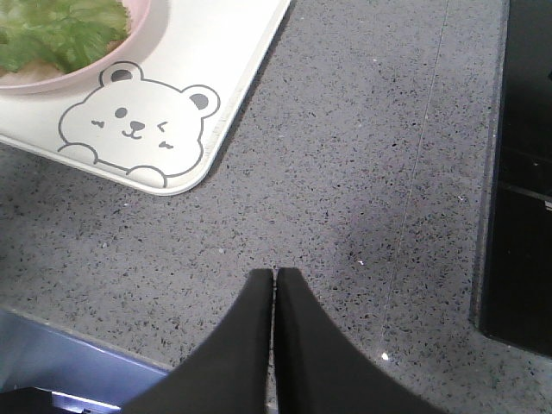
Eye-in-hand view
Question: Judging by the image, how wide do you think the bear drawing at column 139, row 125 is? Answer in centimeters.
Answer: 10.4 centimeters

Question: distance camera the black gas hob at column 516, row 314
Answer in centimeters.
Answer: 28.1 centimeters

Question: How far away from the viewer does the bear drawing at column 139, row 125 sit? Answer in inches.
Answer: 13.3 inches

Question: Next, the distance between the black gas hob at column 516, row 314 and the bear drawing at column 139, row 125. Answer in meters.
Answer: 0.302 meters

